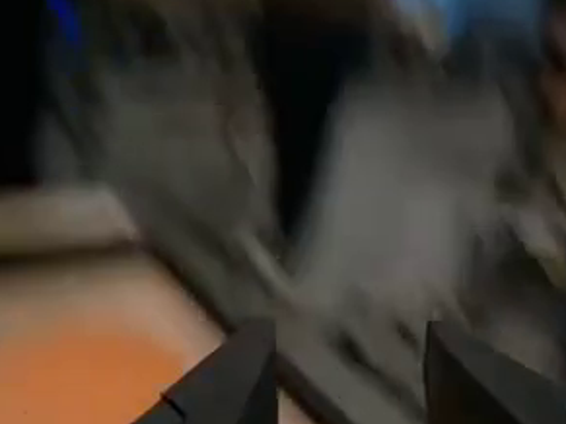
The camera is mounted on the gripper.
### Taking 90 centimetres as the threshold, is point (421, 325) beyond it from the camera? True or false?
true

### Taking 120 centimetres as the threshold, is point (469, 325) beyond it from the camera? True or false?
true

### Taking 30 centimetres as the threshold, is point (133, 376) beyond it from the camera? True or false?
true

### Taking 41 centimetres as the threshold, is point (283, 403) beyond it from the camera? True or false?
true

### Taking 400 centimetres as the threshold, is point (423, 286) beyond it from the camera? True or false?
false

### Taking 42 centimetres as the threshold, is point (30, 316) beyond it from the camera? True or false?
true

